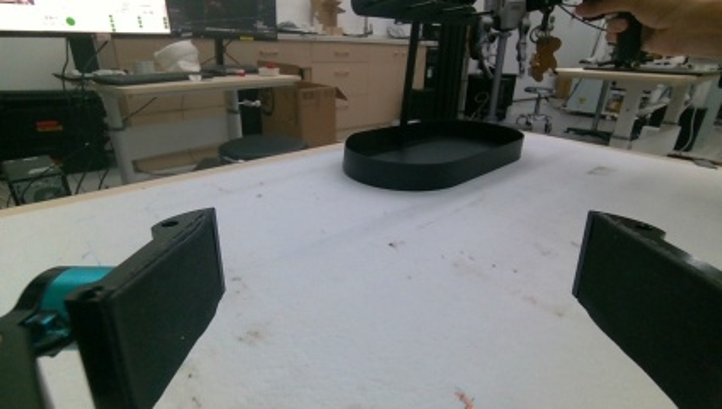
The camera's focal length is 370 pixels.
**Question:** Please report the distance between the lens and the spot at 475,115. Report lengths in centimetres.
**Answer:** The depth is 381.6 cm.

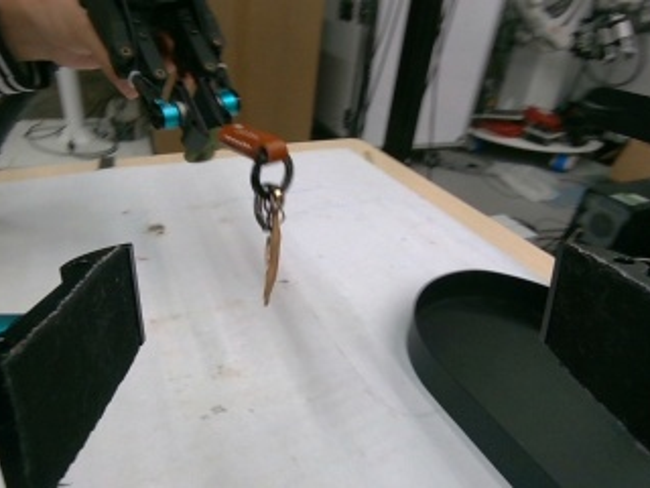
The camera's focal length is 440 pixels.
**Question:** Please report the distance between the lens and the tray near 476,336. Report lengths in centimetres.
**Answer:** The depth is 36.6 cm.

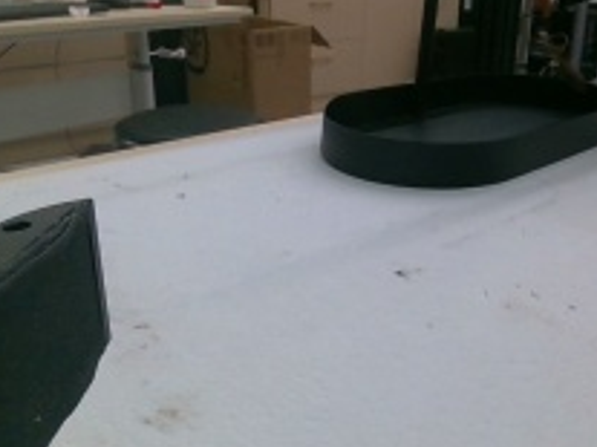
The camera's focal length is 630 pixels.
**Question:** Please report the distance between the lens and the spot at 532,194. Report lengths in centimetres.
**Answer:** The depth is 37.7 cm.

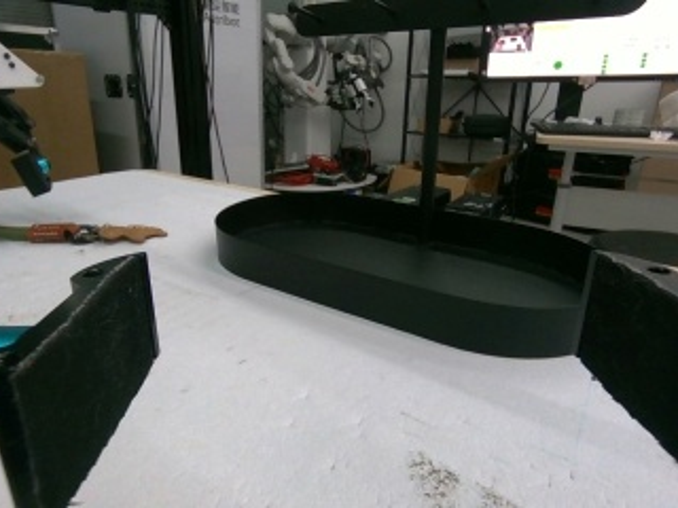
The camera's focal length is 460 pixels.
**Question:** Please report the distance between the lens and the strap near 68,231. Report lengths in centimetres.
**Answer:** The depth is 38.6 cm.

